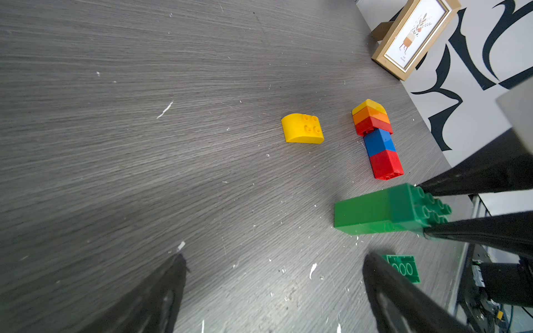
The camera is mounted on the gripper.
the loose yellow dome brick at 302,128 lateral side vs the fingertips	right
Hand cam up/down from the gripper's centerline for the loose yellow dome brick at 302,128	up
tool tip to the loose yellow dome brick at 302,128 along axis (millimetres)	167
